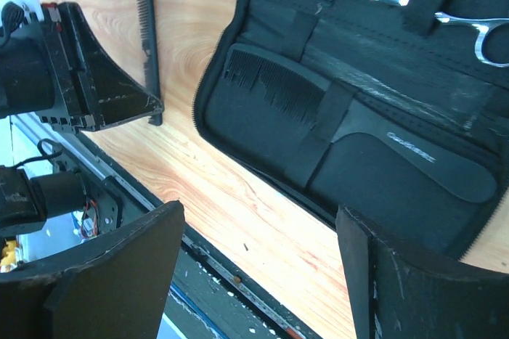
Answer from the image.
Q: how far are the fingertips from the handled comb at pixel column 438, row 164? Roughly is fine. Reply in plain English. -> From the fingertips, the distance to the handled comb at pixel column 438, row 164 comes to 0.11 m.
Check whether the end effector's approach axis comes within 0.016 m of the black zip case at pixel column 257, row 109. Reply YES or NO. -> NO.
